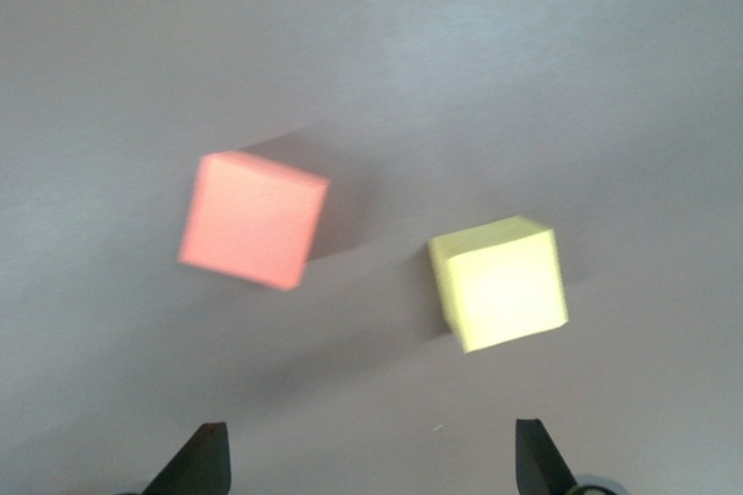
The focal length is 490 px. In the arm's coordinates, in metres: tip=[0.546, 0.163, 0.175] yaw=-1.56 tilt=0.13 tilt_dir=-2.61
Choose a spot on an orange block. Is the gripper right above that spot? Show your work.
Orange block: pixel (255, 206)
Where the gripper would land: (370, 278)
Offset right in the picture ≈ -0.060 m
Offset up in the picture ≈ 0.060 m
Picture right, in the arm's axes = (cos(yaw), sin(yaw)) = (cos(-1.56), sin(-1.56)) = (0.011, -1.000)
Picture up, in the arm's axes = (-sin(yaw), cos(yaw)) = (1.000, 0.011)
Move = offset right * picture right + offset up * picture up = -0.060 * (0.011, -1.000) + 0.060 * (1.000, 0.011) = (0.059, 0.061) m
Goal = tip + move = (0.546, 0.163) + (0.059, 0.061) = (0.605, 0.224) m
Length of the move = sqrt(0.059^2 + 0.061^2) = 0.085 m
Lined up (within 0.02 m)? 0.085 >= 0.02, so no
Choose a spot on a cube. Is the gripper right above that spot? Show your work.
Cube: pixel (498, 275)
Where the gripper would land: (370, 278)
Offset right in the picture ≈ 0.075 m
Offset up in the picture ≈ 0.016 m
Picture right, in the arm's axes = (cos(yaw), sin(yaw)) = (cos(-1.56), sin(-1.56)) = (0.011, -1.000)
Picture up, in the arm's axes = (-sin(yaw), cos(yaw)) = (1.000, 0.011)
Move = offset right * picture right + offset up * picture up = 0.075 * (0.011, -1.000) + 0.016 * (1.000, 0.011) = (0.017, -0.075) m
Goal = tip + move = (0.546, 0.163) + (0.017, -0.075) = (0.563, 0.088) m
Length of the move = sqrt(0.017^2 + (-0.075)^2) = 0.077 m
Lined up (within 0.02 m)? 0.077 >= 0.02, so no
